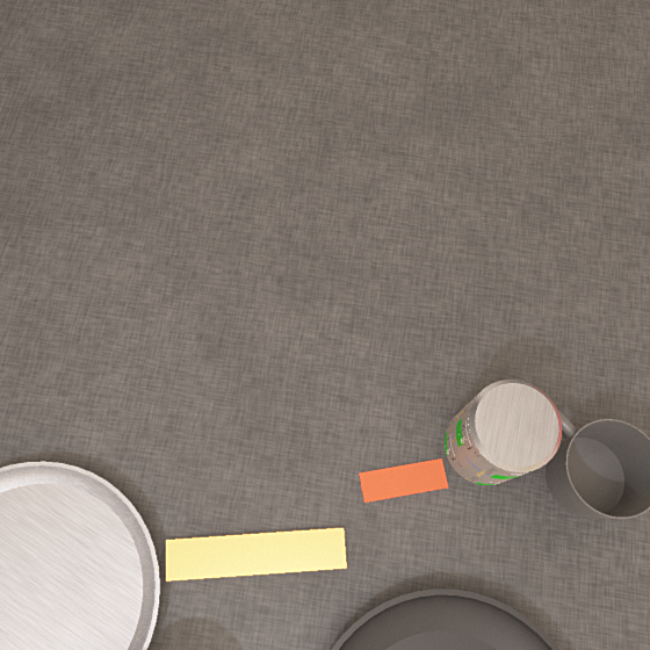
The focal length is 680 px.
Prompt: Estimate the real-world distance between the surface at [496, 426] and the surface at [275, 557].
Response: 22.6 cm.

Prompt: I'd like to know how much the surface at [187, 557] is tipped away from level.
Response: 0°.

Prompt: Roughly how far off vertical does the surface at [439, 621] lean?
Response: 67°.

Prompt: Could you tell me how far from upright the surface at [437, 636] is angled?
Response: 89°.

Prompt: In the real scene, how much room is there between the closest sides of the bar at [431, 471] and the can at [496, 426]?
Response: 0.5 cm.

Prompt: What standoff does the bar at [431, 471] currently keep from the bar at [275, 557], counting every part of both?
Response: 2.9 cm.

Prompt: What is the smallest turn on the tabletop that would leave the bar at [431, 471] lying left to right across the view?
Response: 10°.

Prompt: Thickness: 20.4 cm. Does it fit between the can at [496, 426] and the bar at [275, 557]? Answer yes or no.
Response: No.

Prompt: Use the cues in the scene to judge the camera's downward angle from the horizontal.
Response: 71°.

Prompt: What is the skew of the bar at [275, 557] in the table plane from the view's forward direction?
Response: 82°.

